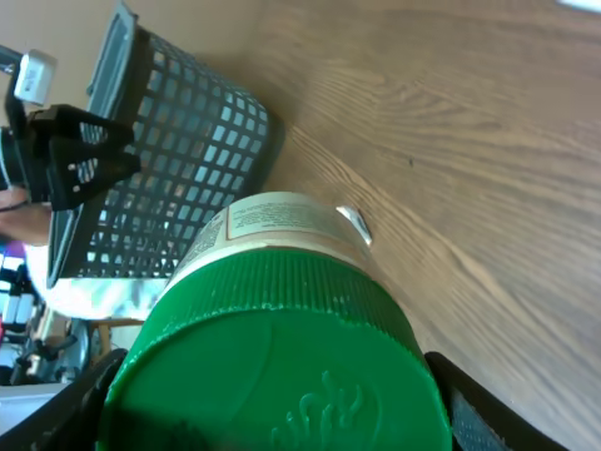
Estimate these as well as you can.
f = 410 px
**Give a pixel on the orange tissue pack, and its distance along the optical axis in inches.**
I can't find the orange tissue pack in this picture.

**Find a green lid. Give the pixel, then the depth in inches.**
(282, 357), 2.6 inches

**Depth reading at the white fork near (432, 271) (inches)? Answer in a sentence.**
This photo doesn't show any white fork.

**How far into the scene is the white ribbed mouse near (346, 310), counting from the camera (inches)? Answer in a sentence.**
No white ribbed mouse in view, so I can't say.

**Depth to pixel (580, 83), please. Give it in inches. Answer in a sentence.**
It's 13.4 inches away.

